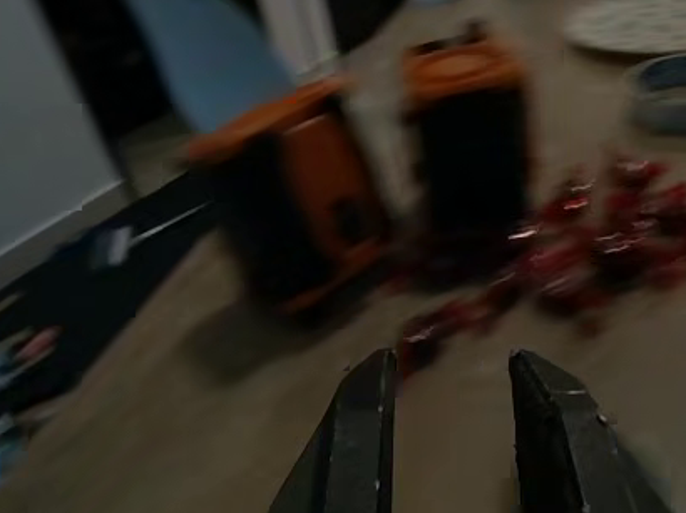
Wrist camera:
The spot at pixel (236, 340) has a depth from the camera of 336 mm.
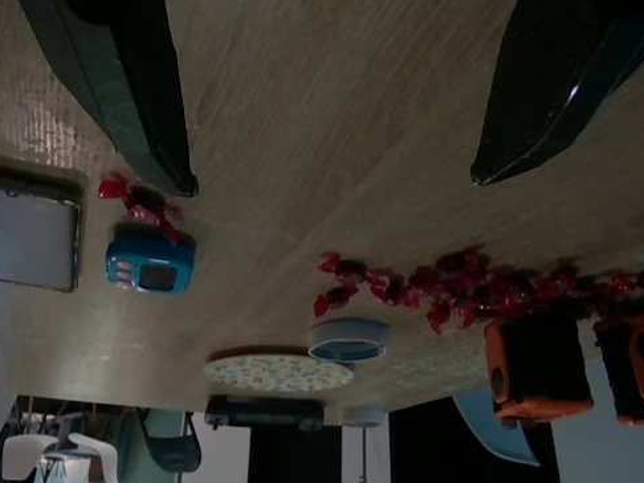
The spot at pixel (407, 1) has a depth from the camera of 185 mm.
